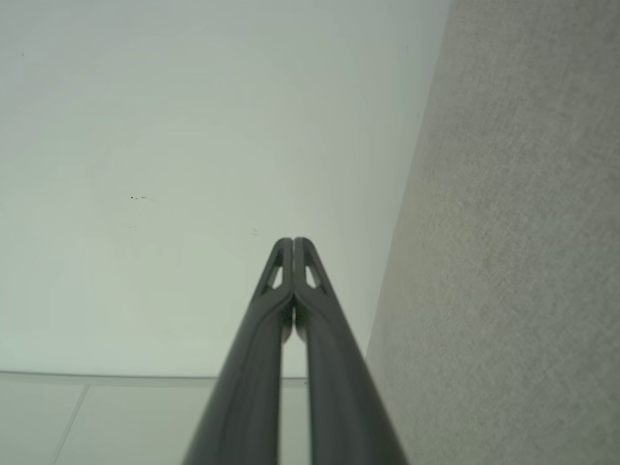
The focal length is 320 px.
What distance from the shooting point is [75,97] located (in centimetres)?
53.0

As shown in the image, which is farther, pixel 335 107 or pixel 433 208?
pixel 335 107

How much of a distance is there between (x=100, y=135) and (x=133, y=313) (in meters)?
0.43

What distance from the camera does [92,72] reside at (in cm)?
50.9

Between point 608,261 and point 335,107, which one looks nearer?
point 608,261

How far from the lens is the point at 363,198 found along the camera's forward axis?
67.7 cm

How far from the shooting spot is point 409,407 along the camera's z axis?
1.156 feet

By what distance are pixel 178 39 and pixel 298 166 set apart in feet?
0.98

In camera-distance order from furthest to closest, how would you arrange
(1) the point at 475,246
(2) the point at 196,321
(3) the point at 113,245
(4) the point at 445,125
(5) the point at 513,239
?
(2) the point at 196,321 → (3) the point at 113,245 → (4) the point at 445,125 → (1) the point at 475,246 → (5) the point at 513,239

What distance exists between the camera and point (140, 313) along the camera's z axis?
0.76 meters

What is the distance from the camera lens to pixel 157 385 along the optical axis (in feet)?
2.75

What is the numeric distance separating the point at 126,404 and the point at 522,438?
2.993ft

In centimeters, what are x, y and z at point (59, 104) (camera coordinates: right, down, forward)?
(-45.7, -23.4, 53.1)

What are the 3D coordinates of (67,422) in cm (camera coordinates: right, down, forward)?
(-60.6, 47.6, 73.0)

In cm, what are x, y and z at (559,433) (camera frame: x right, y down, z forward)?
(12.9, 10.4, 16.4)

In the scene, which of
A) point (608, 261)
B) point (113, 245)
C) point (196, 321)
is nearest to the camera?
point (608, 261)

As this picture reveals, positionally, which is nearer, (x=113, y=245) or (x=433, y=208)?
(x=433, y=208)

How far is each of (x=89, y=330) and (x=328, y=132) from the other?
2.573 feet

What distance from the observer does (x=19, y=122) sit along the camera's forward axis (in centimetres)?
54.1

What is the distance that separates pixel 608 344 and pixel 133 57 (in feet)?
2.16

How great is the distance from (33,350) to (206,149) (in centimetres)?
78.6

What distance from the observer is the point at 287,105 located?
1.847ft

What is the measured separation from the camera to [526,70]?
18.4 cm
